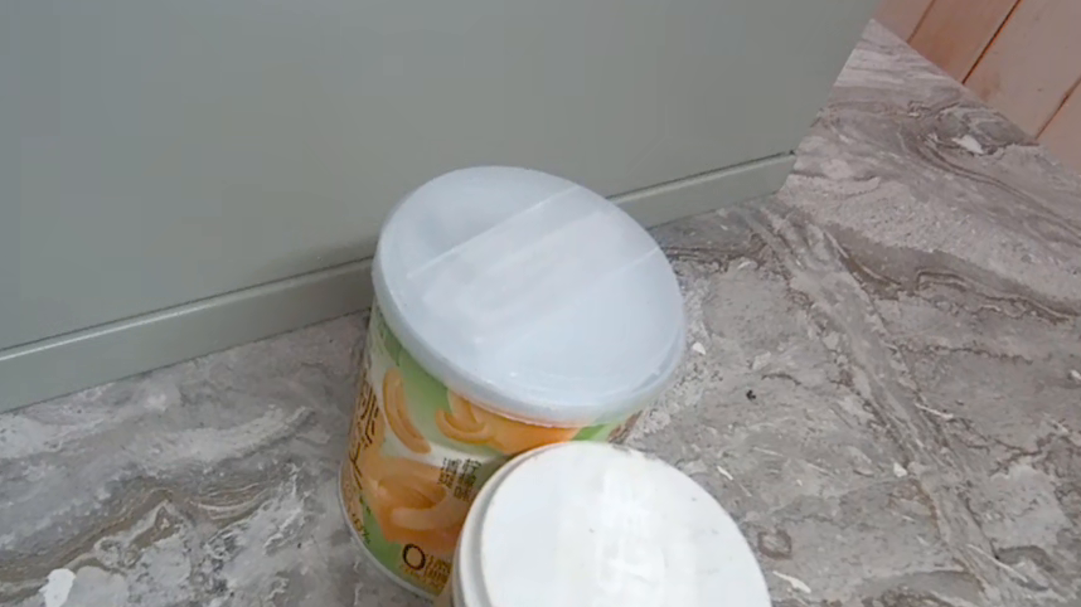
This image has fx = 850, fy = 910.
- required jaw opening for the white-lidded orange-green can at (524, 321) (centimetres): 5.7
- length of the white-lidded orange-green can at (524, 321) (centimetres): 9.5
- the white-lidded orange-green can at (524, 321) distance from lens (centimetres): 18.7
